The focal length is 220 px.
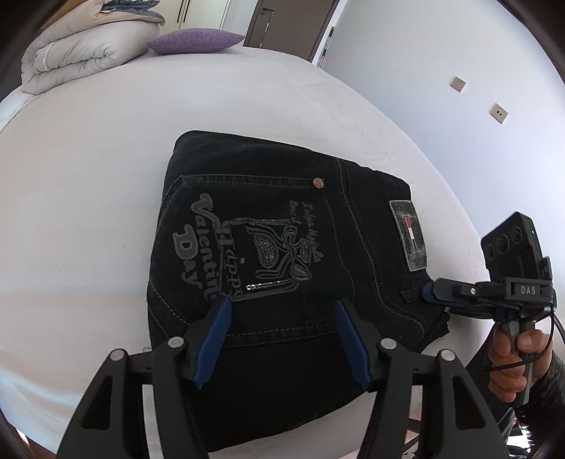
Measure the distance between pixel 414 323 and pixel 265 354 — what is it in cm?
11.6

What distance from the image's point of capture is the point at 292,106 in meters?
0.356

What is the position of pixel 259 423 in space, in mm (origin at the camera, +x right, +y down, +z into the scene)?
(-13, 93, 86)

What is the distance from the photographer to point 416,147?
44.3 centimetres

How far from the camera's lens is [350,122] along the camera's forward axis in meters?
0.386

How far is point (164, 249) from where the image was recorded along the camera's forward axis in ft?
0.371

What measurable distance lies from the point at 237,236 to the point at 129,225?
0.100 m

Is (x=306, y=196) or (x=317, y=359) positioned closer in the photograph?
(x=317, y=359)

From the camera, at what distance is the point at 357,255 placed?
16.8 cm

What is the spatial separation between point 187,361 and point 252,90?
473mm

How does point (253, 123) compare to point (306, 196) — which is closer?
point (306, 196)

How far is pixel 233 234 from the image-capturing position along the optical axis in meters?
0.134

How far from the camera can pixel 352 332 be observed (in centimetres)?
8.8

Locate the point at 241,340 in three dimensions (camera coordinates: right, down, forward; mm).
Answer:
(-23, 51, 108)

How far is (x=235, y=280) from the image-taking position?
12.3 cm

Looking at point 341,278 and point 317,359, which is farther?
point 341,278

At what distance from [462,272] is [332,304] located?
9.90 inches
